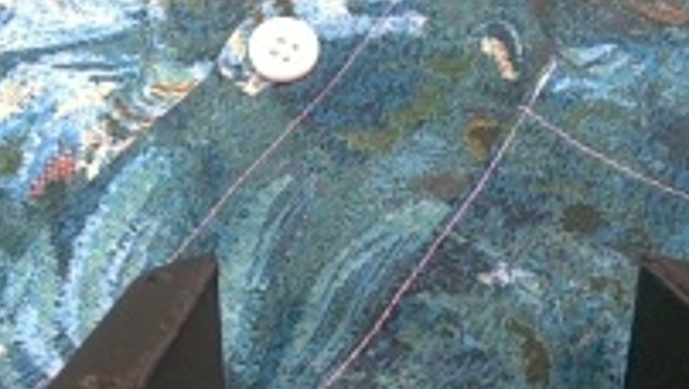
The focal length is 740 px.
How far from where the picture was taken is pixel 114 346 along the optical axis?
0.07 metres

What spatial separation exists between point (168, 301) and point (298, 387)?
33 millimetres

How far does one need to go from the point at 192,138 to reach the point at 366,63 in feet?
0.12

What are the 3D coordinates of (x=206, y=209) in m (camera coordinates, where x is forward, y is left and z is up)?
(0.127, 0.023, -0.003)

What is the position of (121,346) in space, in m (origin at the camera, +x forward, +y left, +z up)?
(0.072, 0.022, -0.015)

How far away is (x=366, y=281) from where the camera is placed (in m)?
0.12

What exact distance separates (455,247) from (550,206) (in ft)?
0.06

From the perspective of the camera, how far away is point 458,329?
0.11 meters

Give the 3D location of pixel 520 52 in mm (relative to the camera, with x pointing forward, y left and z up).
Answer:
(142, -33, 26)

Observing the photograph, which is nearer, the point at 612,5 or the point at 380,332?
the point at 380,332

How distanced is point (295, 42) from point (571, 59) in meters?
0.05

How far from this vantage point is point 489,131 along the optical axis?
0.13 meters

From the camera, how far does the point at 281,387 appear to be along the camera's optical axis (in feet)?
0.35

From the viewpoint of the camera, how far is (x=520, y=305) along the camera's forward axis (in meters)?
0.12

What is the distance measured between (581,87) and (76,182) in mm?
92

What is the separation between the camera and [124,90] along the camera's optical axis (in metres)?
0.14

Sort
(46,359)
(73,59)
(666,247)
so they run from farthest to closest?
(73,59)
(666,247)
(46,359)

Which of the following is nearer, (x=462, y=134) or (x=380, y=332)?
(x=380, y=332)

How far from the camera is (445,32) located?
0.14 m

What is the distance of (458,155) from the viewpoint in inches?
5.15

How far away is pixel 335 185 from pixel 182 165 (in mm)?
27

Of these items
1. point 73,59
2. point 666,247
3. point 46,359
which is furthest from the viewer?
point 73,59
